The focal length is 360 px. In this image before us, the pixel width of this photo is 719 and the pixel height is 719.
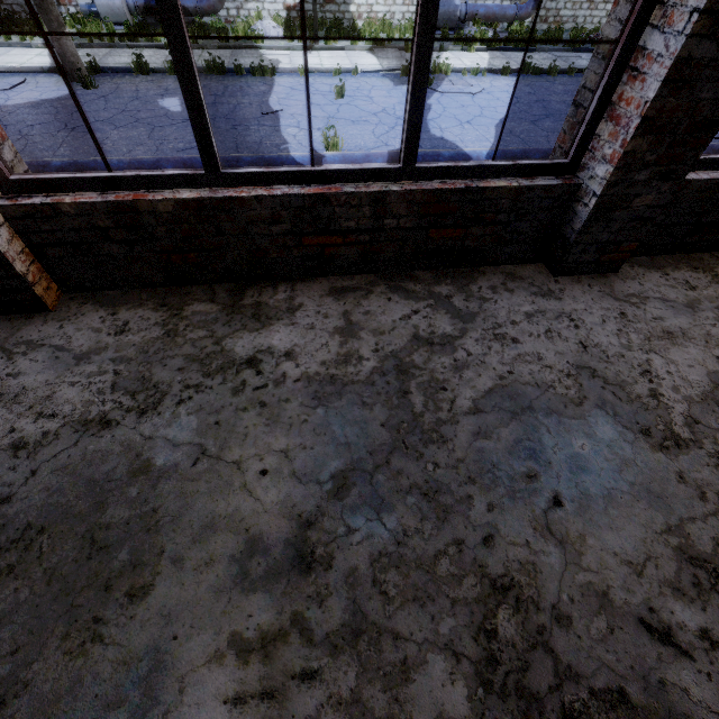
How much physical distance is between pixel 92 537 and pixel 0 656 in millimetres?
456

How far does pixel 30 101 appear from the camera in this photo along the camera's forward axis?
8773 millimetres

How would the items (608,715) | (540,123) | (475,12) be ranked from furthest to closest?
1. (475,12)
2. (540,123)
3. (608,715)

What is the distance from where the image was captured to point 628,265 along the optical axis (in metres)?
3.19

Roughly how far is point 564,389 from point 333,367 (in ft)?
4.91

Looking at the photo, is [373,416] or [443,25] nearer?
[373,416]

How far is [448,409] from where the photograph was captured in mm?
2186

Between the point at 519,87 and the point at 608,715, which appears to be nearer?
the point at 608,715

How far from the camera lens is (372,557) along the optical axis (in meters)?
1.66

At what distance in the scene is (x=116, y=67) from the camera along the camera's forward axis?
10445 millimetres

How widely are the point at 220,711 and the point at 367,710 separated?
0.54 meters

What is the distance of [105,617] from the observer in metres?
1.49

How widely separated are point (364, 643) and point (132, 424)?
64.8 inches

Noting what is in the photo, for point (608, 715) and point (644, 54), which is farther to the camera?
point (644, 54)

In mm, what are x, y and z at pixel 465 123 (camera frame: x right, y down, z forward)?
(2602, -5797, 8812)

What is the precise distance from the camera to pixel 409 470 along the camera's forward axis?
194 cm

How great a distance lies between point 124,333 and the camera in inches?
98.1

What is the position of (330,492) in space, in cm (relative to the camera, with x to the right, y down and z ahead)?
(-15, 68, 185)

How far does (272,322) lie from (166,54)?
14932mm

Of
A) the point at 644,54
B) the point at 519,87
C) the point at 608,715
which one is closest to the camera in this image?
the point at 608,715

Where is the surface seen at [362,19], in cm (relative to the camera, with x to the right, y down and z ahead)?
(13, -1536, 1625)

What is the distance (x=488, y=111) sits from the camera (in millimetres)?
9406

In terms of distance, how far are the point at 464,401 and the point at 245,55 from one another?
1537 centimetres
